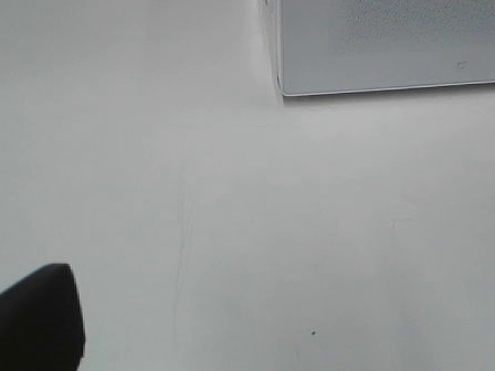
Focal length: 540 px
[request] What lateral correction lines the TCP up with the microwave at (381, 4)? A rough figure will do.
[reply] right 3 in
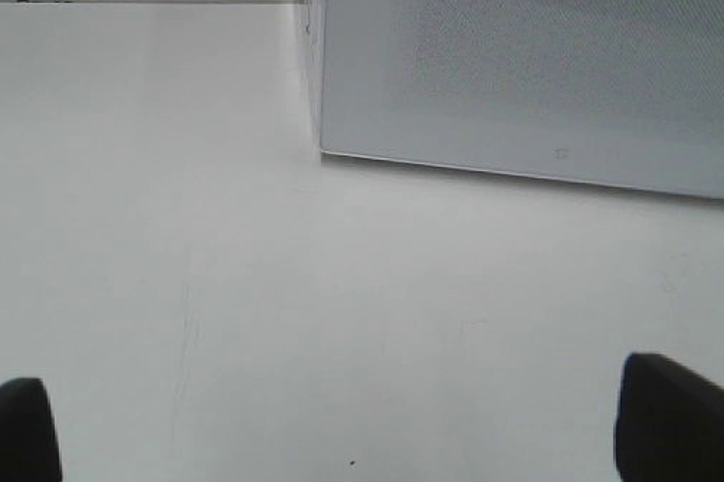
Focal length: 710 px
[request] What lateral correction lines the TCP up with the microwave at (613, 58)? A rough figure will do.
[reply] right 7 in
